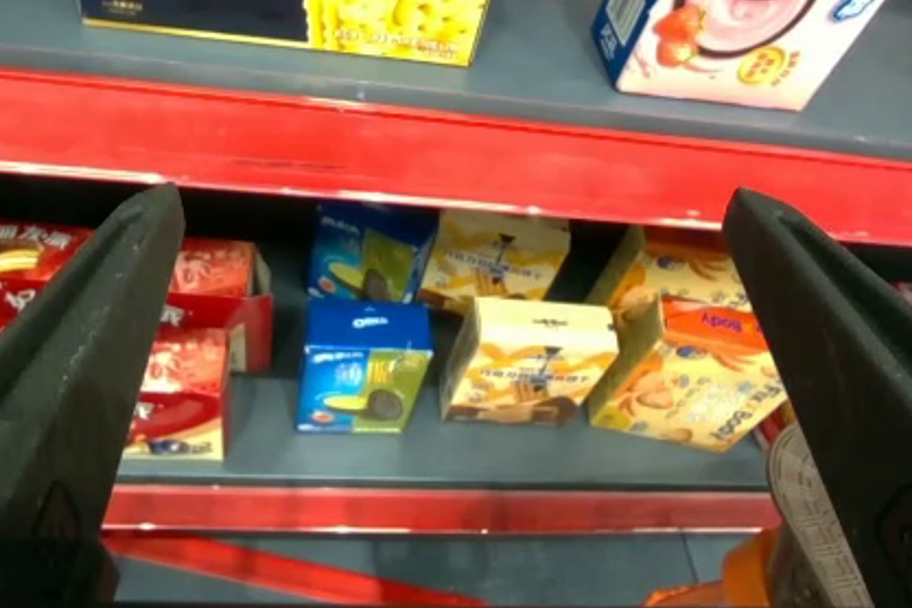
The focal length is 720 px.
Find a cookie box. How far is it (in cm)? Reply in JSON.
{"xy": [534, 346], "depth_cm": 52.0}
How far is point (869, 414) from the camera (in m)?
0.086
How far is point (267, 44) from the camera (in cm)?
26.8
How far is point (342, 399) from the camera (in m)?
0.532
